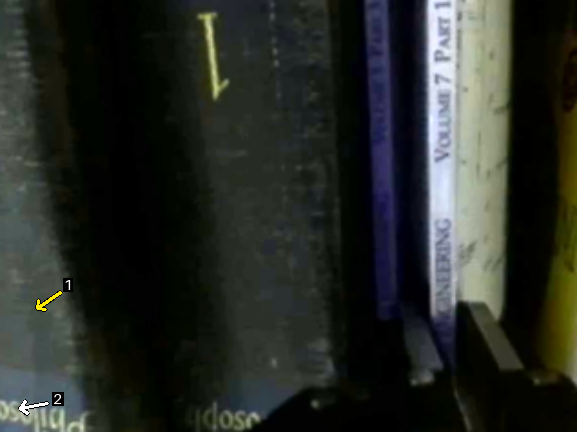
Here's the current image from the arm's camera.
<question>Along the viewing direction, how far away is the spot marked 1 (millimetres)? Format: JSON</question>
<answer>{"answer_mm": 136}</answer>
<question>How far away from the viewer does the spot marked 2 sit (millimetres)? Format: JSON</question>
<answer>{"answer_mm": 144}</answer>
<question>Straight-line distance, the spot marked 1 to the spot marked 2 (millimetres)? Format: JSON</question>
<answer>{"answer_mm": 25}</answer>
